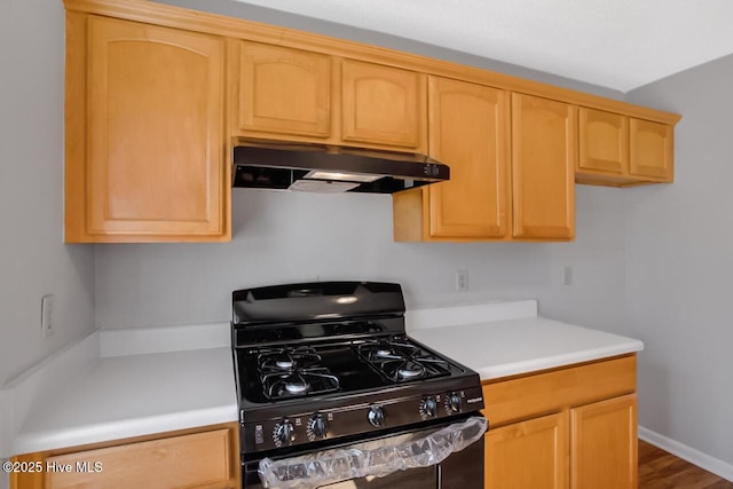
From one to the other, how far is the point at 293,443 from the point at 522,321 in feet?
5.37

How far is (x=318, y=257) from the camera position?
6.18 feet

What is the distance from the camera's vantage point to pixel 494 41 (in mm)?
2090

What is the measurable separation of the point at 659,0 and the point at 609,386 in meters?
1.74

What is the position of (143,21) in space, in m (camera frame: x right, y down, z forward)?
(-0.77, -0.77, 1.32)

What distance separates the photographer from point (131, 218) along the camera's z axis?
1.31 metres

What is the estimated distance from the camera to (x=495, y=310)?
7.41 ft

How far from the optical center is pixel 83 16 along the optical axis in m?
1.27

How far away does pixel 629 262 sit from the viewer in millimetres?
2760

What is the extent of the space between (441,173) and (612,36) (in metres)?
1.40

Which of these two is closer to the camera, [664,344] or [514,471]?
[514,471]

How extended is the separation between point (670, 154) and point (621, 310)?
1120mm

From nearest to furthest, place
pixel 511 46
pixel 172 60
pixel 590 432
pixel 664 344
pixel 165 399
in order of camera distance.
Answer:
pixel 165 399 < pixel 172 60 < pixel 590 432 < pixel 511 46 < pixel 664 344

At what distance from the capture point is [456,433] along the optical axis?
1266mm

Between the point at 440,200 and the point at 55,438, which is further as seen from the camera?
the point at 440,200

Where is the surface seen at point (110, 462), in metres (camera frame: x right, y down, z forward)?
(-0.67, 0.57, 1.00)

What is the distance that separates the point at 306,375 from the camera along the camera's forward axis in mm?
1344

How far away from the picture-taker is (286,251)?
1.83m

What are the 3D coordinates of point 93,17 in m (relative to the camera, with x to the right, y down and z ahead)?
(-0.91, -0.76, 1.28)

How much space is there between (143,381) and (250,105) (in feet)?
3.43

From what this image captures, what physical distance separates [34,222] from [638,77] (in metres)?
3.29

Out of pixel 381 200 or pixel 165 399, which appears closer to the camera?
pixel 165 399

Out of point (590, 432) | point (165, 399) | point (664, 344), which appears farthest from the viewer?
point (664, 344)
